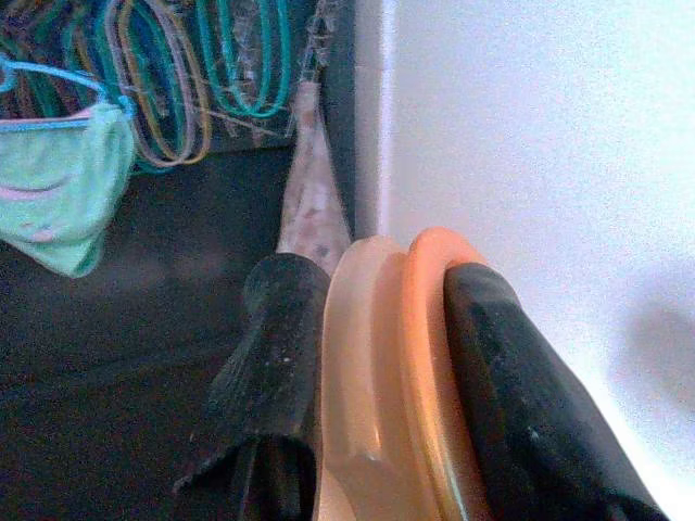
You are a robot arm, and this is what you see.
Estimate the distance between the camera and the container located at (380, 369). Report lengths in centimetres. Around 7.1 cm.
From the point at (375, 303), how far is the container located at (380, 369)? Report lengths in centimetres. Around 1.5 cm.
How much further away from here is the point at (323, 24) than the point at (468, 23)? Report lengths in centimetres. Around 16.7 cm.
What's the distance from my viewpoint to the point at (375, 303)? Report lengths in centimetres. Around 8.3 cm.
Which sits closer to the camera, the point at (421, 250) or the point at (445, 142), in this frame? The point at (421, 250).
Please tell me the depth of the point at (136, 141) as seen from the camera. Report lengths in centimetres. Around 51.7 cm.
